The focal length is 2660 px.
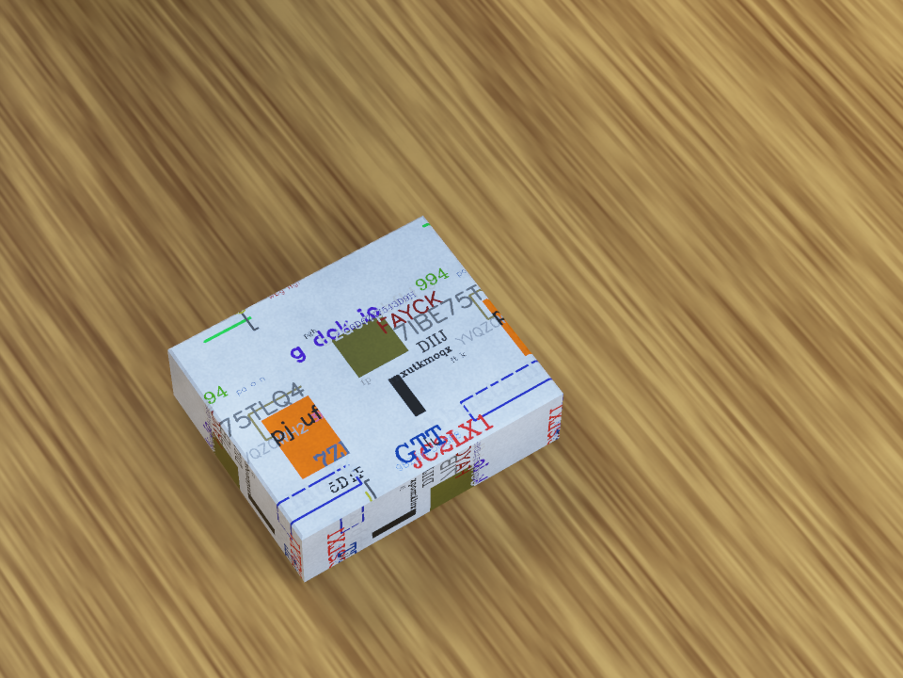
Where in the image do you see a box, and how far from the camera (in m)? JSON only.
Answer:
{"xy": [365, 395], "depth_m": 0.742}

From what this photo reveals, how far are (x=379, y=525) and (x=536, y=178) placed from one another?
0.135 meters

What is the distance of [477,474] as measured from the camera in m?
0.751

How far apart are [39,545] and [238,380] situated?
0.072 metres

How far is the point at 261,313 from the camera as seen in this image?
756mm

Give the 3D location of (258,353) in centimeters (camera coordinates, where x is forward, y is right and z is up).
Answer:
(74.9, -5.4, -0.4)

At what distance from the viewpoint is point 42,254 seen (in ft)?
2.617

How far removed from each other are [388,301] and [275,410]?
0.157 ft

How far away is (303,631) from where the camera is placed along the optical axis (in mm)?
732

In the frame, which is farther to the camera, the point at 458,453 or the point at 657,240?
the point at 657,240

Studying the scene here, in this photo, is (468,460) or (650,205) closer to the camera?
(468,460)

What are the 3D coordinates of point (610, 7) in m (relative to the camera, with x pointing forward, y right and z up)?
(0.853, 0.051, 0.106)

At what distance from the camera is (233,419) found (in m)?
0.737

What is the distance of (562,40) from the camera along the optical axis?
2.772ft

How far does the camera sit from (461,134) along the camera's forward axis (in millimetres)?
824

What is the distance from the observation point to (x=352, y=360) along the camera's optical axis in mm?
748

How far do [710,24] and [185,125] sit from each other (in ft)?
0.559
